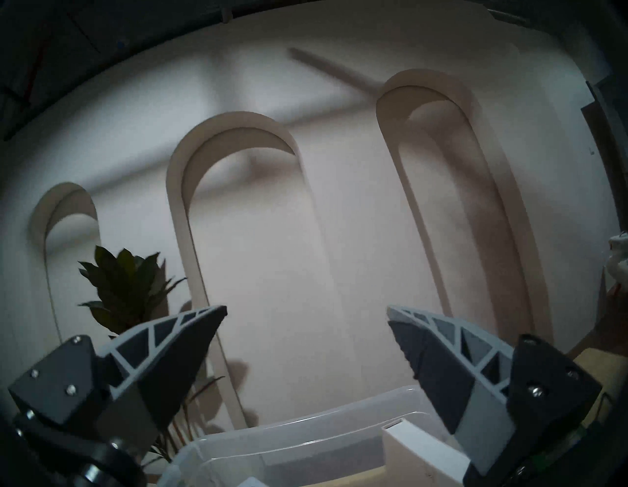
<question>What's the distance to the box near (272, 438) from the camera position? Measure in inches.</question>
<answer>13.1 inches</answer>
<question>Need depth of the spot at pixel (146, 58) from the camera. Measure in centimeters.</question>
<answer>138.0 centimeters</answer>
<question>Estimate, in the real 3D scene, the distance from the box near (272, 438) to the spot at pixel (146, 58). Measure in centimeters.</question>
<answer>221.2 centimeters</answer>
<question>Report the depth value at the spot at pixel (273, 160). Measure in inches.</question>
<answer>59.5 inches</answer>
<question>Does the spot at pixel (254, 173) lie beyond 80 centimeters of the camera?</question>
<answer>yes</answer>
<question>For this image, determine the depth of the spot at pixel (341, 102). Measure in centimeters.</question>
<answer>136.6 centimeters</answer>
